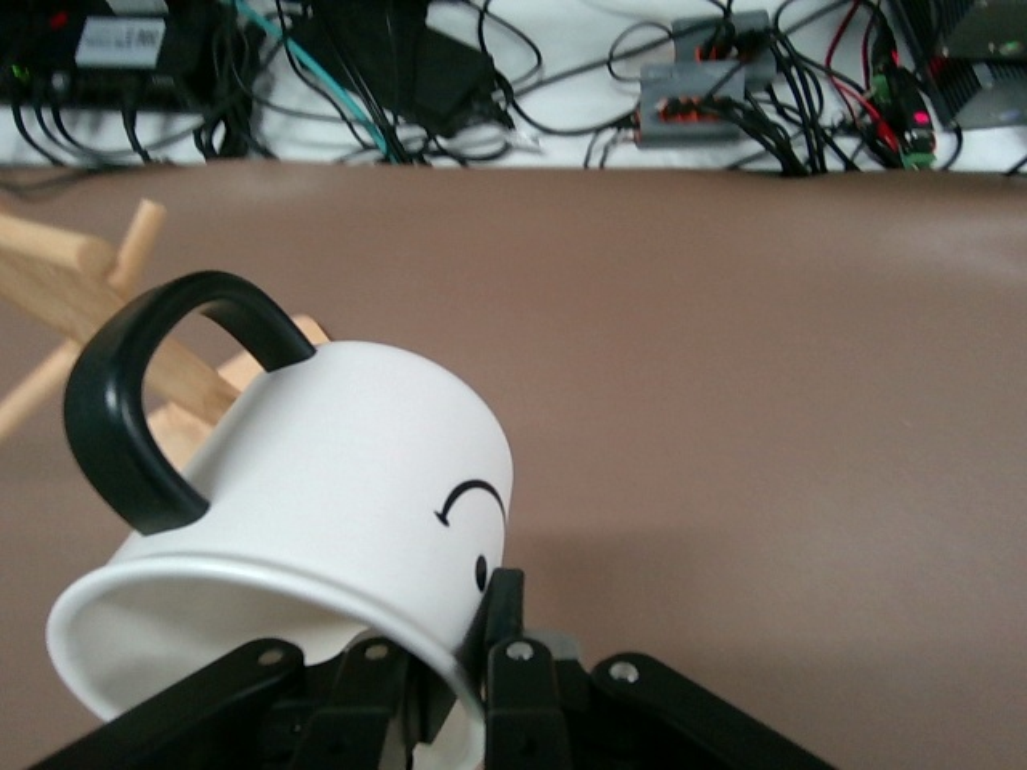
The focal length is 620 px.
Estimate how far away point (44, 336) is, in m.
0.509
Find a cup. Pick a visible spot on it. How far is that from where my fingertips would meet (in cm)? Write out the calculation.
Where the fingertips would meet: pixel (479, 626), depth ≈ 16.4 cm
Cup: pixel (340, 506), depth ≈ 12.7 cm
Ahead = object depth - fingertip depth = 12.7 - 16.4 = -3.7 cm
Right of the fingertips ≈ -2.6 cm
Down from the fingertips ≈ -3.9 cm
Distance = √(ahead² + right² + down²) = √((-3.7)² + (-2.6)² + (-3.9)²) = 6.0 cm
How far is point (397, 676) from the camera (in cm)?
11.0
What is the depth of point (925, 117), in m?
0.547
